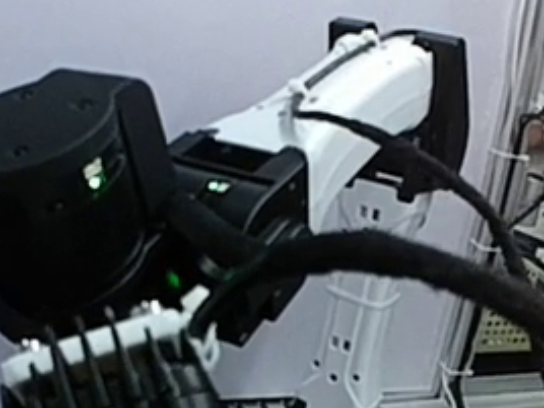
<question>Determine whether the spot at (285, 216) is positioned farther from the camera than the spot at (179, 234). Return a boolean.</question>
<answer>true</answer>
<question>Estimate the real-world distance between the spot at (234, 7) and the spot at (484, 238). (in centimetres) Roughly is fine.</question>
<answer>39 centimetres</answer>
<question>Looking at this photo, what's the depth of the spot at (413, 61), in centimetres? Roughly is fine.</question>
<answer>41 centimetres</answer>
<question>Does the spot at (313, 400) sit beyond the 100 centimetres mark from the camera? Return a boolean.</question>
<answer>false</answer>
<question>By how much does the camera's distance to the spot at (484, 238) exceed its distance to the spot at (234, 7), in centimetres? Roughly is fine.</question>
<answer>14 centimetres</answer>
